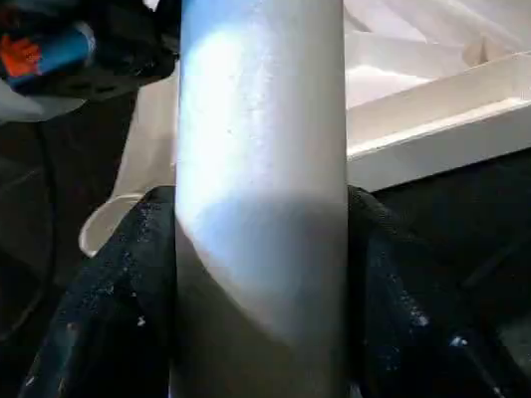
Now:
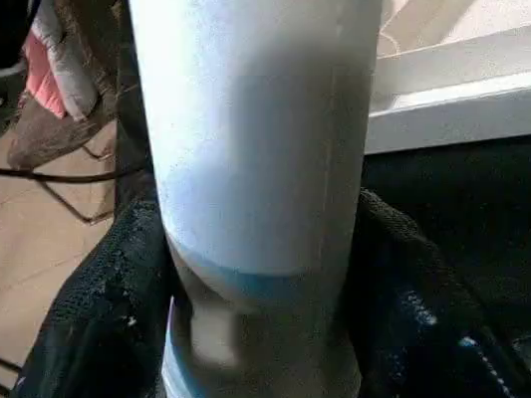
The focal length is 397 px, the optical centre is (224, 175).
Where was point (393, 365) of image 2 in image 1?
on the gripper
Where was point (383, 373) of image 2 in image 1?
on the gripper
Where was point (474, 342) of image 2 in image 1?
on the gripper
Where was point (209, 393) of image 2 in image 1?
out of view
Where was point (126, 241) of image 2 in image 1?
on the gripper
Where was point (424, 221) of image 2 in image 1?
hidden
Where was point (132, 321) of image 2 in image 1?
on the gripper
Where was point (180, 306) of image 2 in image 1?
on the gripper
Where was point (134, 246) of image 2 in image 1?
on the gripper
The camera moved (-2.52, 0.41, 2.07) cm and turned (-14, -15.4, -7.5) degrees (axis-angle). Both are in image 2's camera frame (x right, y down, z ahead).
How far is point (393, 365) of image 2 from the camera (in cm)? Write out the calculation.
In image 1: it moves with the camera, so can't triangulate
Depth by eye ≈ 6.9 cm
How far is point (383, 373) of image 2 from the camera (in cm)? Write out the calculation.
In image 1: it moves with the camera, so can't triangulate
Depth by eye ≈ 7.2 cm
